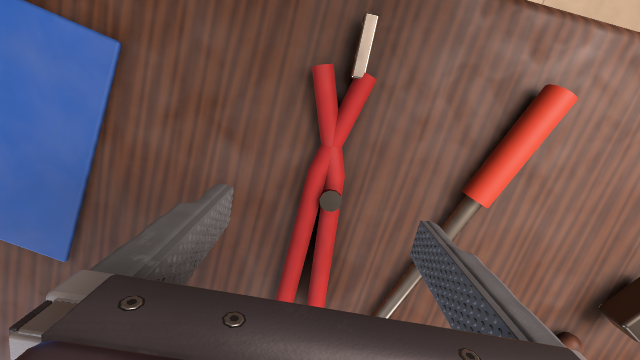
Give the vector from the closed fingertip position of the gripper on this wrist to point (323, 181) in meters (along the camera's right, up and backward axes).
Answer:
(0.000, 0.024, -0.091)

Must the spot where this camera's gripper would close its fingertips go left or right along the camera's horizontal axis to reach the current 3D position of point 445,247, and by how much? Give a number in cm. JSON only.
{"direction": "right", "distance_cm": 5.8}

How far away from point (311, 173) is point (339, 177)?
2.5cm

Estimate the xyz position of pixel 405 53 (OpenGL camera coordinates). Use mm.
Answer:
(73, 107, -262)

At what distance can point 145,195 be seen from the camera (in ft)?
0.96

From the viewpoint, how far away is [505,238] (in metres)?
0.30

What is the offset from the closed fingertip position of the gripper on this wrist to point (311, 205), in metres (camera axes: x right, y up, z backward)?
(-0.010, 0.002, -0.094)

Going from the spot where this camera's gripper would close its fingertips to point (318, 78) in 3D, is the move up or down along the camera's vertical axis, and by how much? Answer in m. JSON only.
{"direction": "up", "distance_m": 0.107}

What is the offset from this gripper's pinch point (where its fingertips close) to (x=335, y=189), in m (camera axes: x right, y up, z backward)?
(0.011, 0.016, -0.090)

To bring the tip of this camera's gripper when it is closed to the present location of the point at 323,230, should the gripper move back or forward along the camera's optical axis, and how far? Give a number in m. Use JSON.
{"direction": "forward", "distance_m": 0.100}

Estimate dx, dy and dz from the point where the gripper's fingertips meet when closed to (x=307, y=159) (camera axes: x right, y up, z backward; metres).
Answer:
(-0.014, 0.044, -0.101)

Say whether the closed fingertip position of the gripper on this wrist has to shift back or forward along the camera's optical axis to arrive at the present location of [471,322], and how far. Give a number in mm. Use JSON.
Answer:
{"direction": "back", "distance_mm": 68}

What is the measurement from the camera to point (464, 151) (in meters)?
0.28

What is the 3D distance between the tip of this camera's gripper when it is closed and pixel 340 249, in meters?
0.13

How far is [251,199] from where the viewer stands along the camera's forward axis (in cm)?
29.5

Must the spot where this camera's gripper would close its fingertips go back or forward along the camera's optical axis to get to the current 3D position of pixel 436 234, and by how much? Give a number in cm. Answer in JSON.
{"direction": "back", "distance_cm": 1.9}

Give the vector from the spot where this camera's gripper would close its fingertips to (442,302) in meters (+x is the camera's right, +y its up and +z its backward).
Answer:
(0.053, -0.031, 0.043)

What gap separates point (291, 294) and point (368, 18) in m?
0.25

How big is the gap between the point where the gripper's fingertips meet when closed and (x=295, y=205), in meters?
0.12
